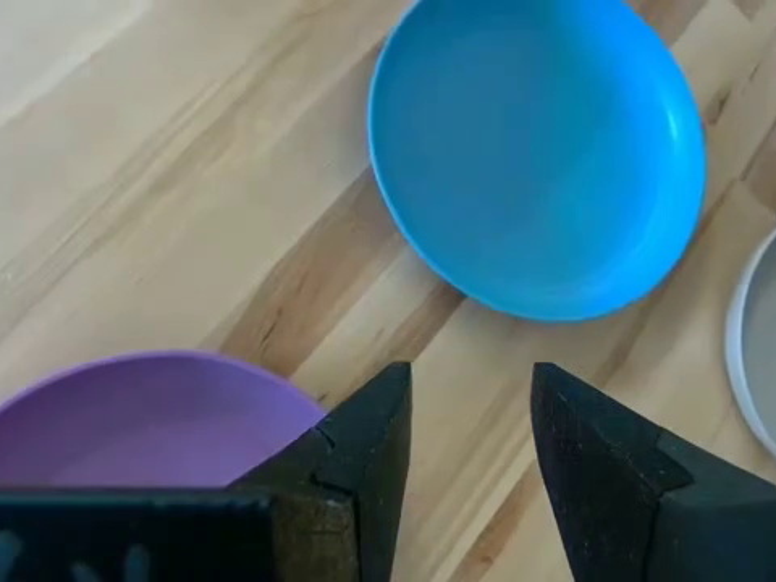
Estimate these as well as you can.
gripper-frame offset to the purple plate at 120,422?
It's 15.1cm to the left, 8.0cm down and 10.5cm forward.

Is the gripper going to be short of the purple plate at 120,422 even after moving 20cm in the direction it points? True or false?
false

